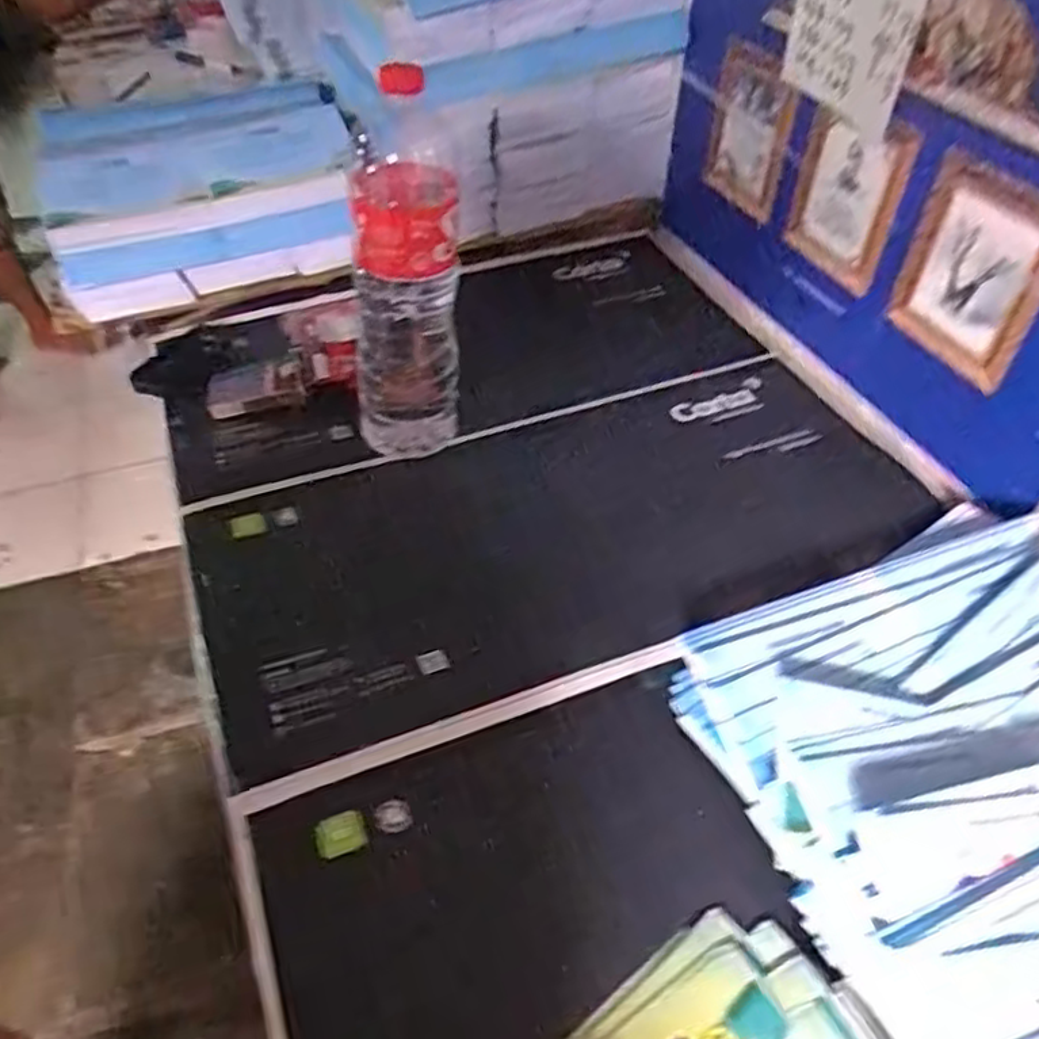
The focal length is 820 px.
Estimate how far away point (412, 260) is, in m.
0.62
